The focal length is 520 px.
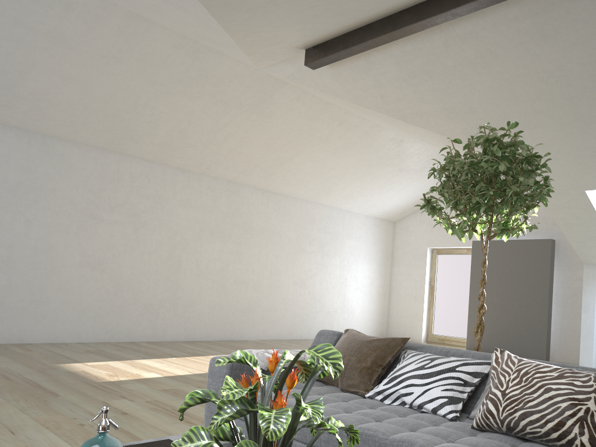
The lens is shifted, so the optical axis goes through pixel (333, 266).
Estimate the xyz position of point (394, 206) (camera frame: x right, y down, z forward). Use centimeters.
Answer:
(137, -133, 1153)

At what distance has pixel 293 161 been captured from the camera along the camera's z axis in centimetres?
880

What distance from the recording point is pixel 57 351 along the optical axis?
6.23 m

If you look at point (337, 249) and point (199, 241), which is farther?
point (337, 249)

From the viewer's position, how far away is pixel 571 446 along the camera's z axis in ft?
6.04

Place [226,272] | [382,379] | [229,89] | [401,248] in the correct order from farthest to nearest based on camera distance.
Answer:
[401,248] > [226,272] > [229,89] > [382,379]

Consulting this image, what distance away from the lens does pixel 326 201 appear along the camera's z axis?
10.5 meters

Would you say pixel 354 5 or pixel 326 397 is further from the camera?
pixel 354 5

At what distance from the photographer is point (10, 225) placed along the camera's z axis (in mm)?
6616

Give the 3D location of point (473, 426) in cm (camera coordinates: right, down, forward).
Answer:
(58, 66, 214)

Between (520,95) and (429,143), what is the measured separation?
9.59 feet

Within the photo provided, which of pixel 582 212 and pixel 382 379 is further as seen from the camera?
pixel 582 212

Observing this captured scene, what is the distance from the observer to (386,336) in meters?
12.3

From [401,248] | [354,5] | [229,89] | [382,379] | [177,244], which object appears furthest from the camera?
[401,248]

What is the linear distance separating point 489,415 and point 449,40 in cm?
418

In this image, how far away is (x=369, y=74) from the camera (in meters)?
5.94

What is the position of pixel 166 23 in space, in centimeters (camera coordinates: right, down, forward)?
(-172, -249, 531)

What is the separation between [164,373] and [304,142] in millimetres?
4519

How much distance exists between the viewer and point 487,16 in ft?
15.5

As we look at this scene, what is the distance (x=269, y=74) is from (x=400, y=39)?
1.97 m

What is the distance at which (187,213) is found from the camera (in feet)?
27.7

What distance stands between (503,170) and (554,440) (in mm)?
1437

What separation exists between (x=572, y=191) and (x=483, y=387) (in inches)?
200
